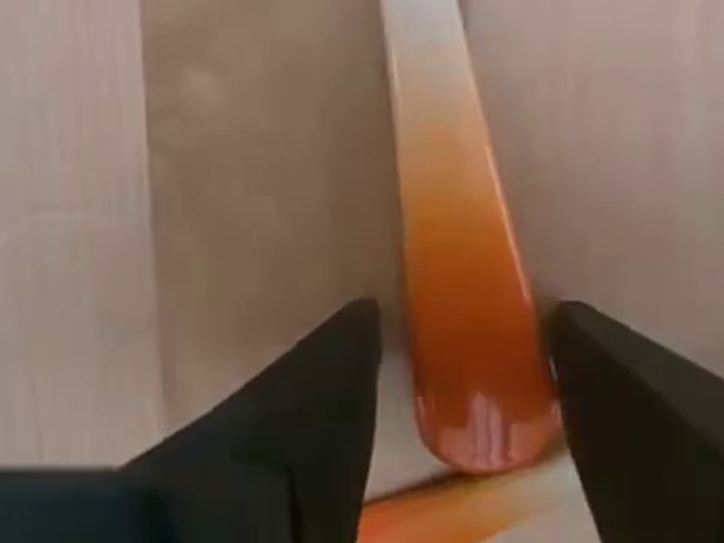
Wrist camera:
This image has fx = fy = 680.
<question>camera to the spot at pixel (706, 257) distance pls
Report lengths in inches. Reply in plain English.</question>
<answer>From the viewpoint of this photo, the spot at pixel (706, 257) is 3.5 inches away.</answer>
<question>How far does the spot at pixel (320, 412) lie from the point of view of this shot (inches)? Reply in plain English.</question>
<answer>In camera coordinates, the spot at pixel (320, 412) has a depth of 3.0 inches.</answer>
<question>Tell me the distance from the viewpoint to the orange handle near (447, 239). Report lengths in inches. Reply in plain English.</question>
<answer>The orange handle near (447, 239) appears at a camera distance of 3.6 inches.</answer>
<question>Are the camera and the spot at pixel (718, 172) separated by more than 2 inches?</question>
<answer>yes</answer>
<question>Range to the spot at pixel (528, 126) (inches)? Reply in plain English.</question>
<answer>From where the picture was taken, the spot at pixel (528, 126) is about 3.3 inches away.</answer>
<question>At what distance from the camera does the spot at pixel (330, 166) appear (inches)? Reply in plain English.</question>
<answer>Looking through the camera, the spot at pixel (330, 166) is about 3.4 inches away.</answer>
